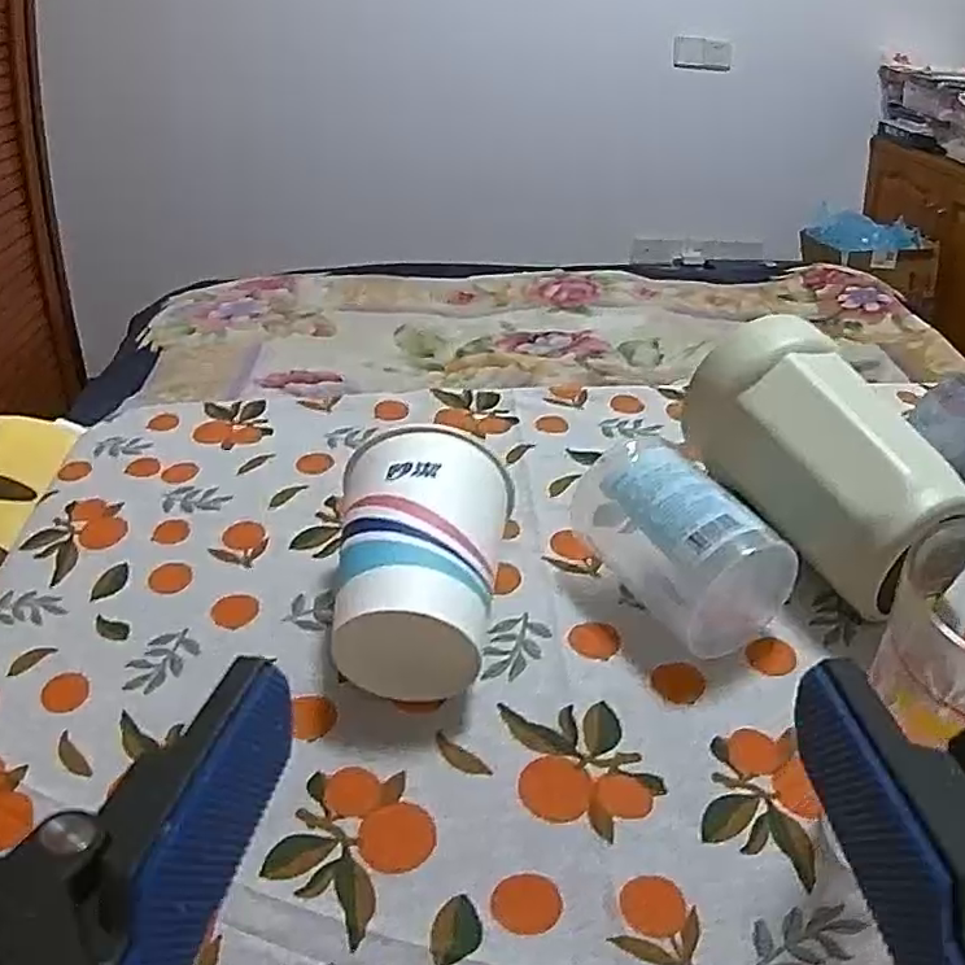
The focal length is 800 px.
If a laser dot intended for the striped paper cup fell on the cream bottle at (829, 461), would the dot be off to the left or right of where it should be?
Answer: right
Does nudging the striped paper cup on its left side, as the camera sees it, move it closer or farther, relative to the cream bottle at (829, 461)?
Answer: closer
